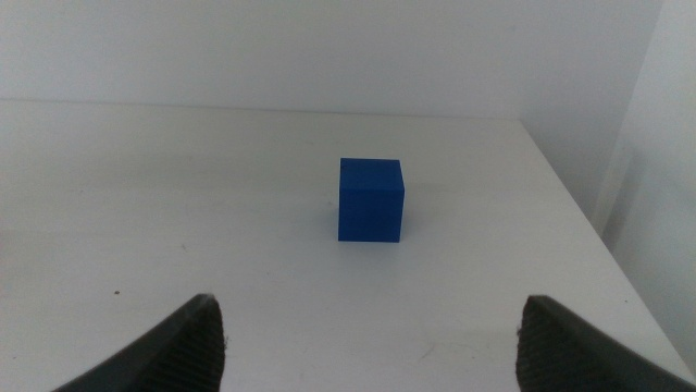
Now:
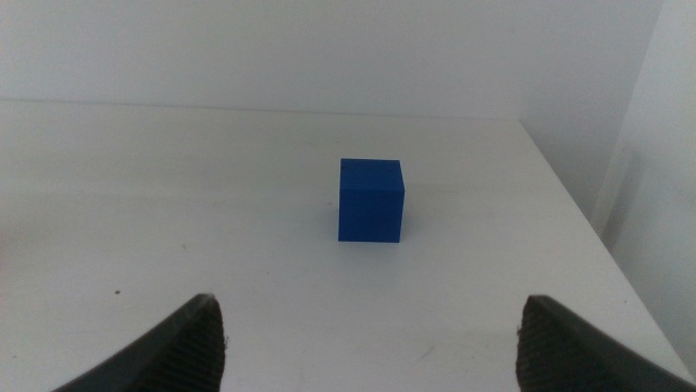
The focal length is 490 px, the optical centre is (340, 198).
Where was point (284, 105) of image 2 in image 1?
[284, 104]
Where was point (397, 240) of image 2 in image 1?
[397, 239]
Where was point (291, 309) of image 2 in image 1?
[291, 309]
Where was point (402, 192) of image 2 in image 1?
[402, 191]
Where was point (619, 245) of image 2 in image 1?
[619, 244]
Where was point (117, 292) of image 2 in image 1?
[117, 292]
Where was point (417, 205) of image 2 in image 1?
[417, 204]
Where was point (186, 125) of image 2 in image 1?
[185, 125]
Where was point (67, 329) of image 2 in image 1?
[67, 330]
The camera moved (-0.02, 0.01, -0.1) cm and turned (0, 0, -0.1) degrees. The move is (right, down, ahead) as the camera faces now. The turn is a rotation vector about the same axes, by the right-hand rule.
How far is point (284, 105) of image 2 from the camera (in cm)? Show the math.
Match in image 1: (284, 104)
Lens distortion: small
Without the rotation = (284, 104) rotated by (0, 0, 0.1) degrees = (284, 104)
Shift in y = 104 - 105 = -1 px, too small to triangulate
Depth by eye: about 64.4 cm
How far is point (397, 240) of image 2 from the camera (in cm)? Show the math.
Match in image 1: (397, 239)
Lens distortion: small
Without the rotation = (397, 239) rotated by (0, 0, 0.1) degrees = (397, 239)
Shift in y = 239 - 240 = -1 px, too small to triangulate
Depth by eye: about 40.2 cm
